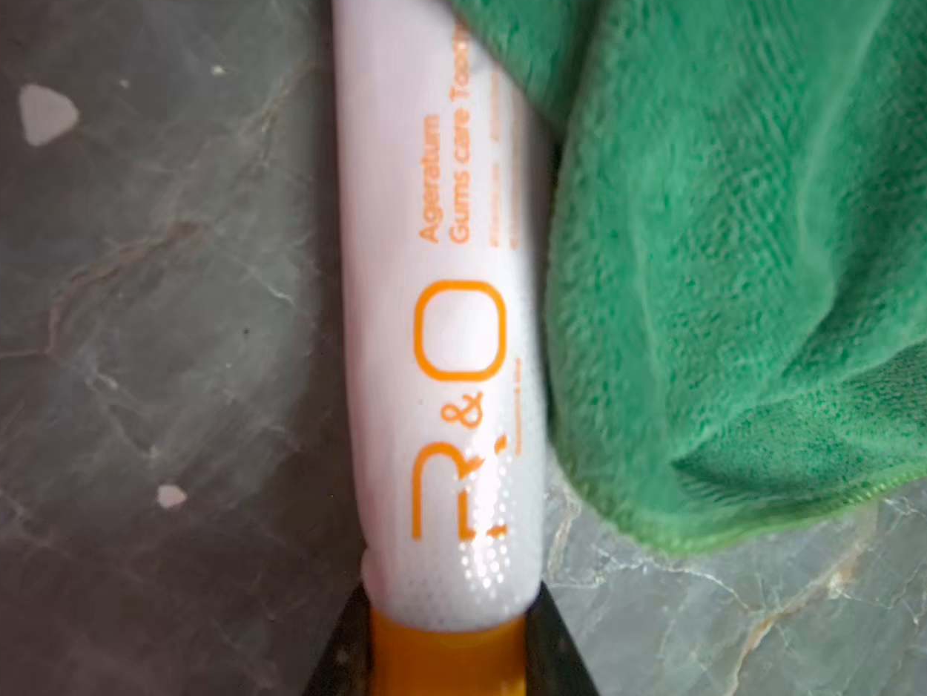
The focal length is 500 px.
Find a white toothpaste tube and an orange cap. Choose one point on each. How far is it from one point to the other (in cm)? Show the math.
White toothpaste tube: at (444, 165), depth ≈ 7.7 cm
Orange cap: at (449, 682), depth ≈ 7.9 cm
Offset in the image plane ≈ 7.6 cm
Depth offset = 7.9 - 7.7 = 0.2 cm
Straight-line distance = √(offset in the image plane² + depth offset²) = √(7.6² + 0.2²) = 7.6 cm
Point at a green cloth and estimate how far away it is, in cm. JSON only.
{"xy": [854, 267], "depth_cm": 9.8}
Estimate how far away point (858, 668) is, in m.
0.133
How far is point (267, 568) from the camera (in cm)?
9.5
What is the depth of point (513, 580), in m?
0.081
